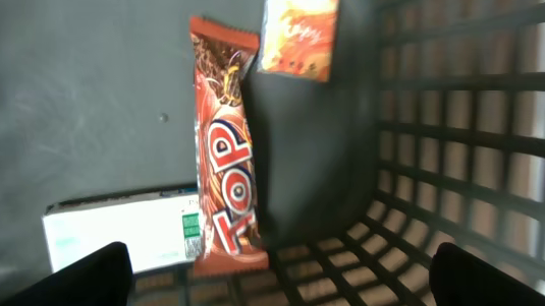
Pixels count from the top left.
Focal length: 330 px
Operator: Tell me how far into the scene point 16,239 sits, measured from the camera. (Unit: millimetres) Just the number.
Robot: 233
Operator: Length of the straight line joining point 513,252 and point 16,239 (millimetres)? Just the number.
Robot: 325
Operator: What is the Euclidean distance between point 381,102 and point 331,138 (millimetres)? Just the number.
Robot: 53
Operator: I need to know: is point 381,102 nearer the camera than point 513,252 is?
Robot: no
